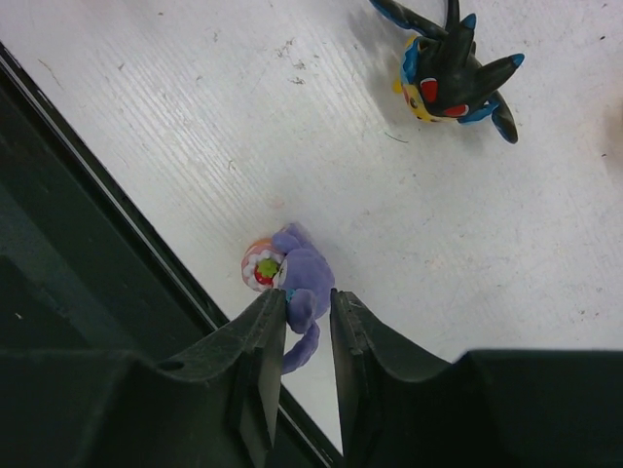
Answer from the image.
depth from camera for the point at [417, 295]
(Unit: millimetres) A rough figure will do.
About 238 millimeters
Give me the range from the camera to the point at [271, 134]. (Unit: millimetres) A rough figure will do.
About 209 millimeters
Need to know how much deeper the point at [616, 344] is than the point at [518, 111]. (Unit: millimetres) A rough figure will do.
About 41 millimeters
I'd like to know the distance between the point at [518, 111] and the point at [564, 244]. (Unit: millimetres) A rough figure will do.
About 87 millimeters
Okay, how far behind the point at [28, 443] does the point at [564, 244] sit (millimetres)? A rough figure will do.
About 205 millimeters
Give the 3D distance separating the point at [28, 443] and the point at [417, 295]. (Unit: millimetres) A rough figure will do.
About 229 millimeters
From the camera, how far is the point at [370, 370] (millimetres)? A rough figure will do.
About 73 millimeters
